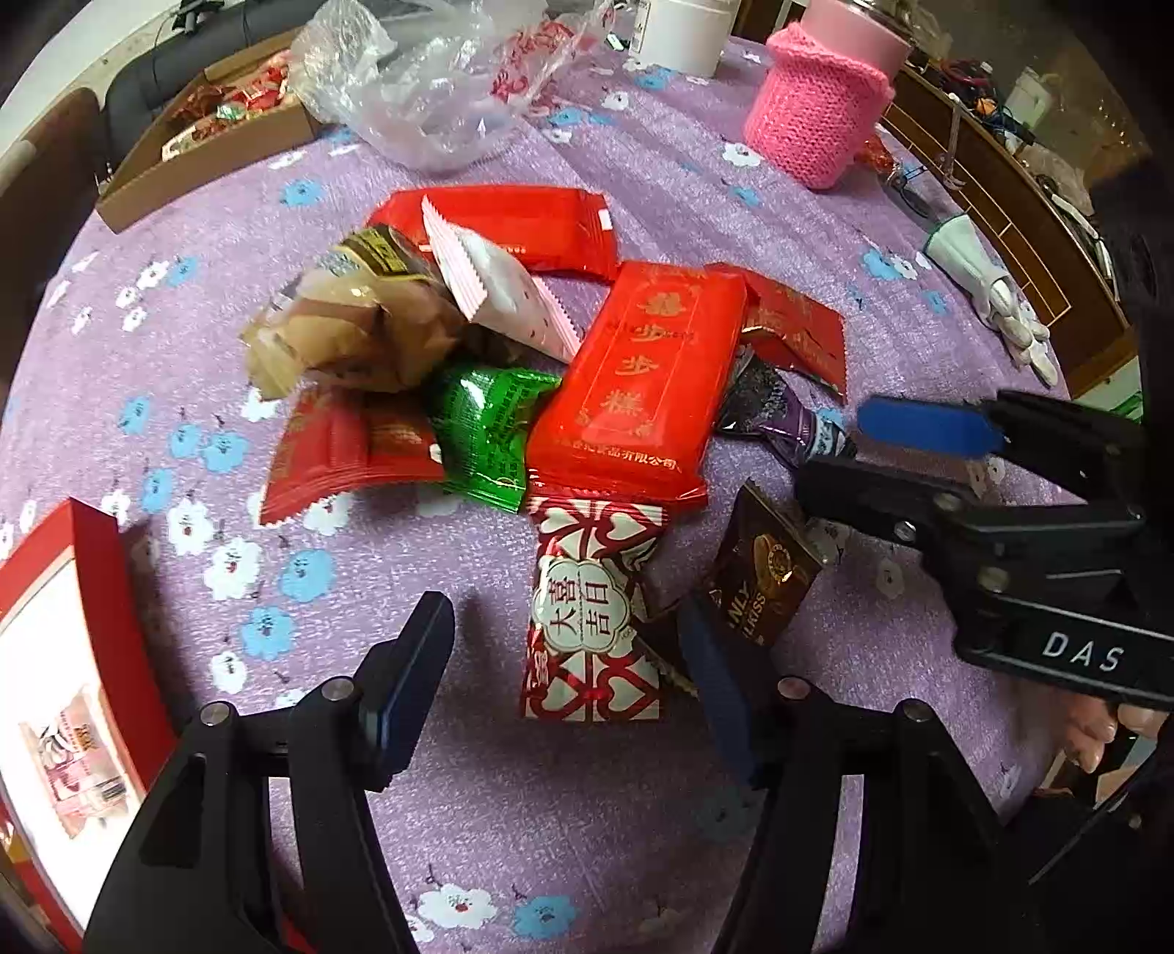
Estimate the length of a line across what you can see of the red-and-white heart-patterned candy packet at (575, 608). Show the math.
Actual size ≈ 3.4 cm
Opposite edges: (530, 607), (646, 611)
Size in pixels = √((646 − 530)² + (611 − 607)²) = 116 px
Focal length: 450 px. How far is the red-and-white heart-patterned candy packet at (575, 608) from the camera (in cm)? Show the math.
Depth = focal length × actual size / size in pixels = 450 × 3.4 / 116 = 13.2 cm
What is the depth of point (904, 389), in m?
0.182
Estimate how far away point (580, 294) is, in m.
0.178
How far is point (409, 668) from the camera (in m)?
0.084
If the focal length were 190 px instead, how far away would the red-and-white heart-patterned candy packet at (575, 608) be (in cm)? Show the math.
Depth = focal length × actual size / size in pixels = 190 × 3.4 / 116 = 5.6 cm
